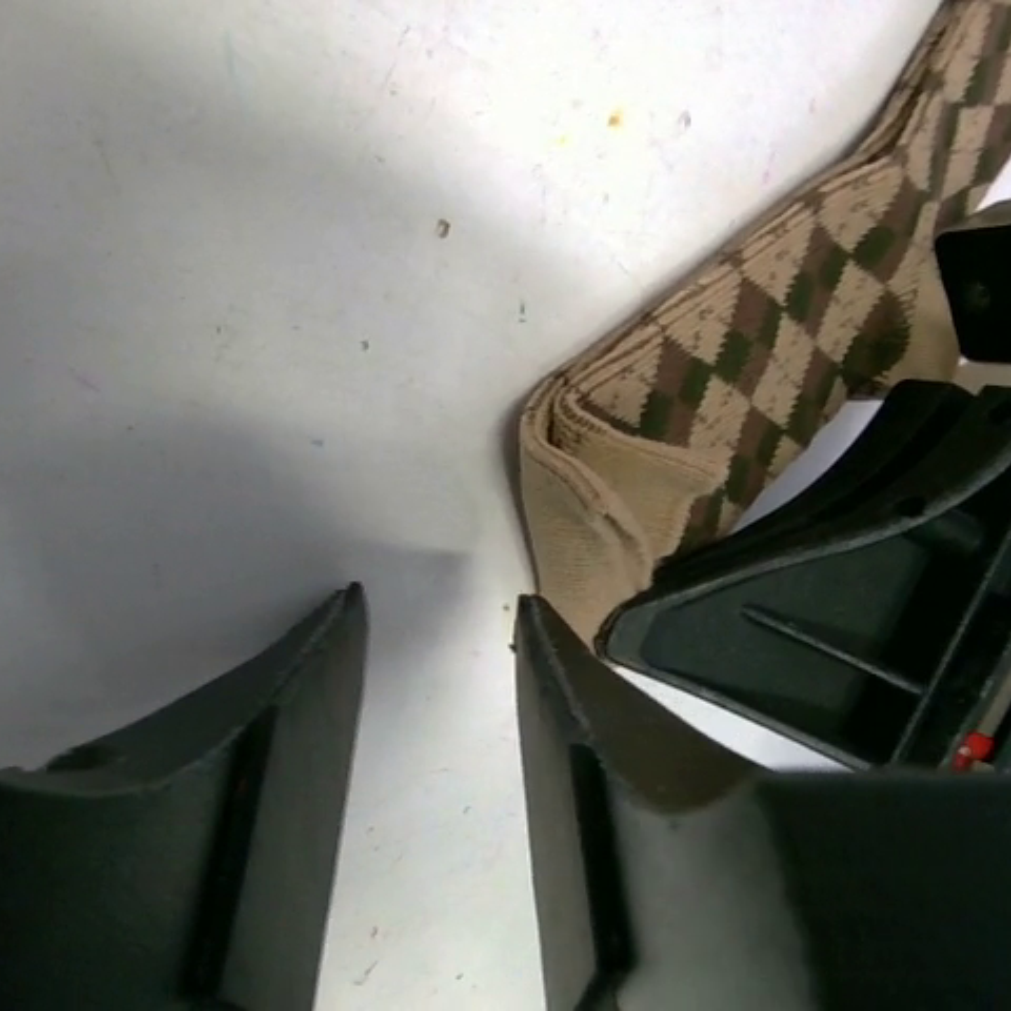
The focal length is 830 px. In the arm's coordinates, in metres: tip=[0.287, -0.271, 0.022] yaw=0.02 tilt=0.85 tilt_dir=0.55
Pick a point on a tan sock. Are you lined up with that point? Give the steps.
Tan sock: pixel (624, 472)
Where the gripper would land if lowered vertically: (392, 581)
Error right in the picture ≈ 0.044 m
Error up in the picture ≈ 0.015 m
Picture right, in the arm's axes = (cos(yaw), sin(yaw)) = (cos(0.02), sin(0.02)) = (1.000, 0.020)
Picture up, in the arm's axes = (-sin(yaw), cos(yaw)) = (-0.020, 1.000)
Move = error right × picture right + error up × picture up = 0.044 × (1.000, 0.020) + 0.015 × (-0.020, 1.000) = (0.044, 0.016) m
Goal = tip + move = (0.287, -0.271) + (0.044, 0.016) = (0.331, -0.255) m
Length of the move = √(0.044² + 0.016²) = 0.047 m
Lined up (within 0.02 m)? 0.047 ≥ 0.02, so no
